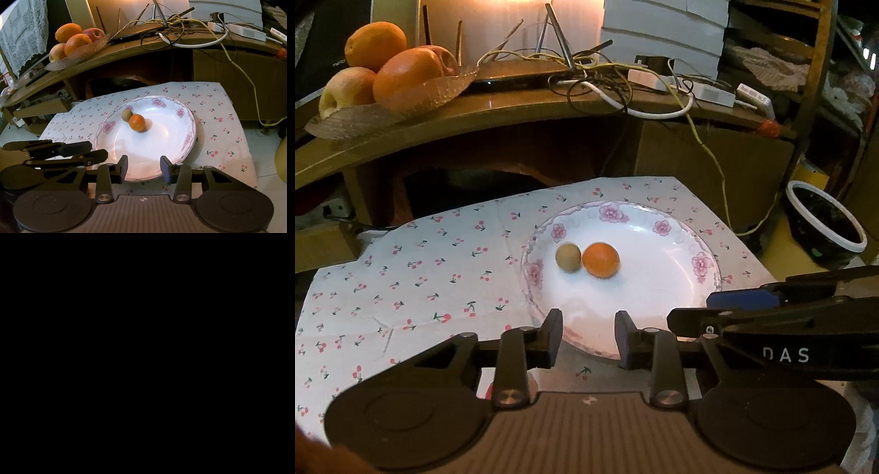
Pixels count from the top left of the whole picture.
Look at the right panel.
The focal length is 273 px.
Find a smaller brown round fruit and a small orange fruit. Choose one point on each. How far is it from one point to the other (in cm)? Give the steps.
Smaller brown round fruit: at (568, 258), depth ≈ 24.6 cm
Small orange fruit: at (601, 260), depth ≈ 24.1 cm
Difference in the image plane ≈ 3.0 cm
Depth difference = 24.6 - 24.1 = 0.5 cm
Total distance = √(difference in the image plane² + depth difference²) = √(3.0² + 0.5²) = 3.0 cm
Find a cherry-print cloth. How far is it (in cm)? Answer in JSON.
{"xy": [416, 273], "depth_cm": 24.6}
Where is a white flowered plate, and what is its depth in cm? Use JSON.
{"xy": [674, 296], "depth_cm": 24.3}
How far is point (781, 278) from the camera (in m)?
0.538
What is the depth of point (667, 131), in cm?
36.1
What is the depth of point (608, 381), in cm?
19.1
